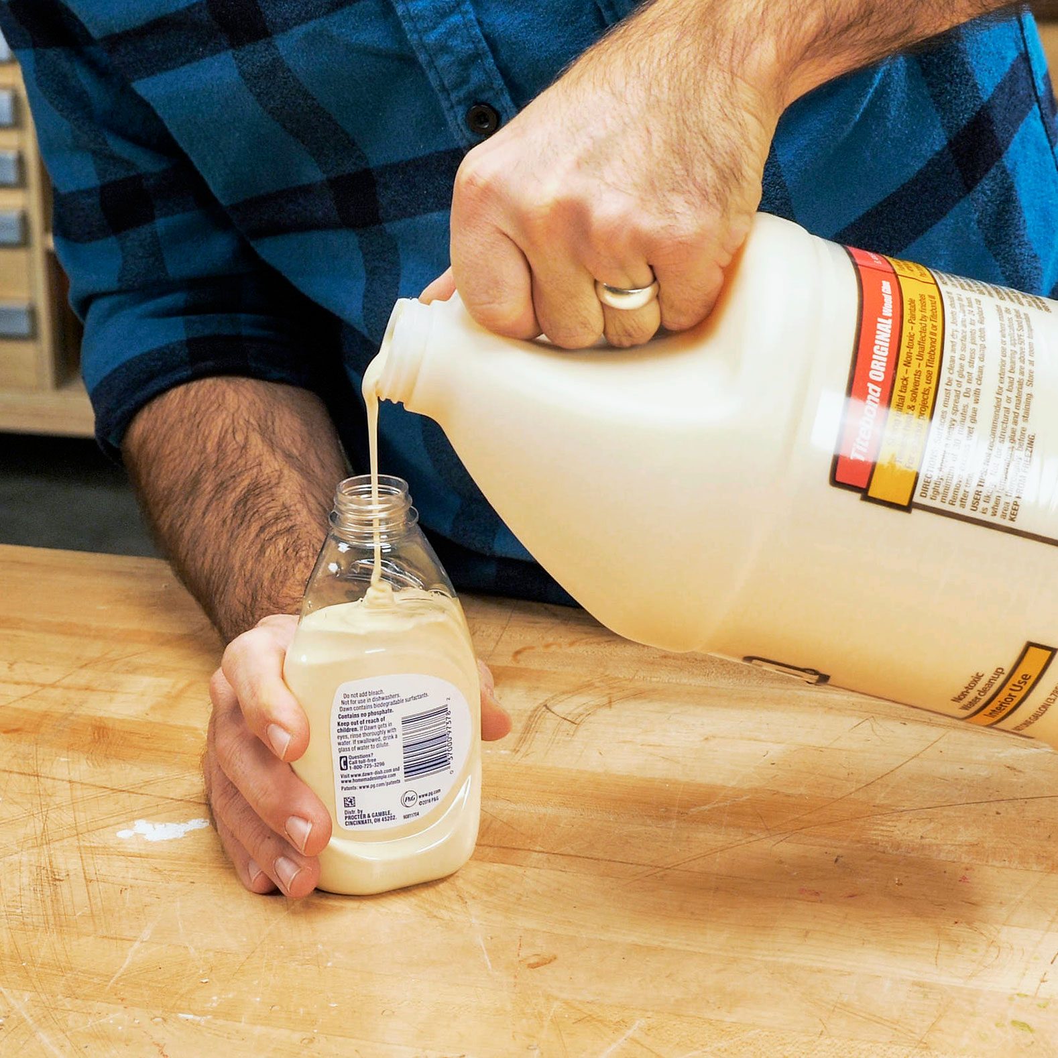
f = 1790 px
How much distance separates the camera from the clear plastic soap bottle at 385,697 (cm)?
~67.4 cm
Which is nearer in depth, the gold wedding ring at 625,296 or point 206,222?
the gold wedding ring at 625,296
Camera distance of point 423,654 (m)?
~0.686 m
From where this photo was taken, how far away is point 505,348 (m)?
~0.655 m
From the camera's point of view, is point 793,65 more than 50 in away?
no
